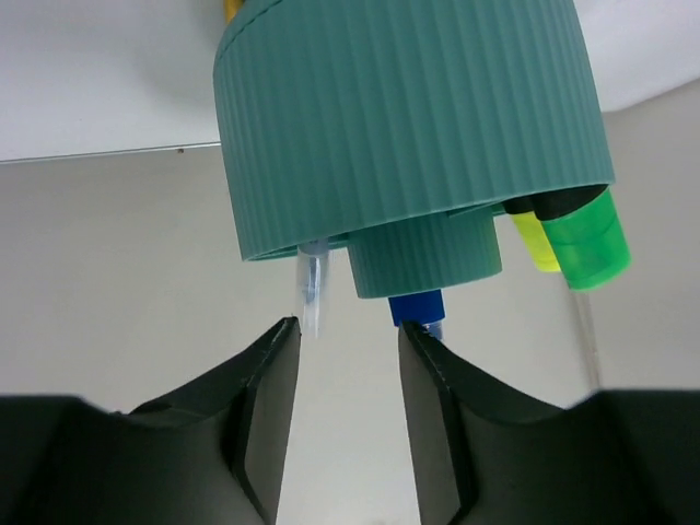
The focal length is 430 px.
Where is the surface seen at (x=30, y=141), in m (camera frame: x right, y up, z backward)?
(-0.184, 0.069, -0.248)

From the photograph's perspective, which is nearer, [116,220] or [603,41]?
[603,41]

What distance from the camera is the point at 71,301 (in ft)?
1.251

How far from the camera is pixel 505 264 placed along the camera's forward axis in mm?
541

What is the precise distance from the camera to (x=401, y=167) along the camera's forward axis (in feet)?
0.365

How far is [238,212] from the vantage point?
0.489 ft

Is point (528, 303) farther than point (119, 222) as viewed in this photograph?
Yes

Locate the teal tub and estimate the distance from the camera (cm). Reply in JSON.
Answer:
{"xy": [405, 120], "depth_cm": 11.1}

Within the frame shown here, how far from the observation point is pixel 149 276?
40.4 centimetres

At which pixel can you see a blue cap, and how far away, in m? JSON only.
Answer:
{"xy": [416, 307], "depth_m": 0.171}

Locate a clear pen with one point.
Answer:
[312, 290]

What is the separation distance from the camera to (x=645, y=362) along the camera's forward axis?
501 mm

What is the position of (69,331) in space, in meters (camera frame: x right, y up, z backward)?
(-0.246, -0.064, -0.380)

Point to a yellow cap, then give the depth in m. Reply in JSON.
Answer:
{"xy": [533, 240], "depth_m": 0.175}

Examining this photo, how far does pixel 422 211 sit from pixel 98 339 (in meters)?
0.378

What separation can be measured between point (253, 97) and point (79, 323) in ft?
1.131

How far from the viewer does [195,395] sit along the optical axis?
77 millimetres

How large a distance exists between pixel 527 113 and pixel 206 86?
171mm

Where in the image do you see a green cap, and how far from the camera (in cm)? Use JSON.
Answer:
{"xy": [586, 243], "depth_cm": 15.3}

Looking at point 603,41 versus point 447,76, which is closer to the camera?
point 447,76

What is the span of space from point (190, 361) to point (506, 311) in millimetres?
373

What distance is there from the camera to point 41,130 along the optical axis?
0.779 ft
